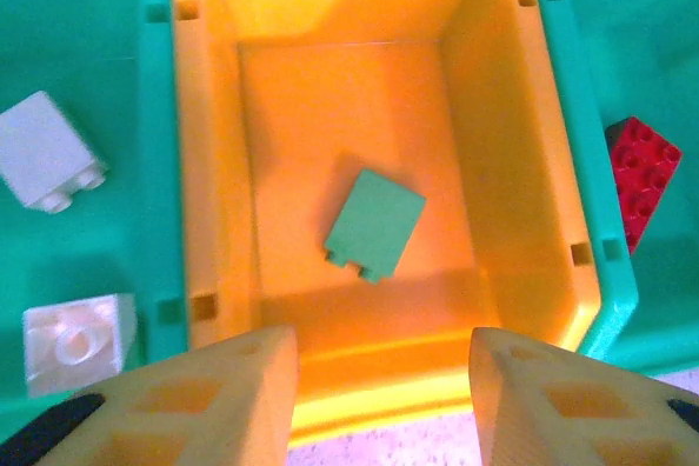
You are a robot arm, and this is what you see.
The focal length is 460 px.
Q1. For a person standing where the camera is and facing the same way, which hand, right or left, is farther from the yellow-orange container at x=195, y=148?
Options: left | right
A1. right

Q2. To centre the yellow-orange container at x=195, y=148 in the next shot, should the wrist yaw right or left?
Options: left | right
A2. left

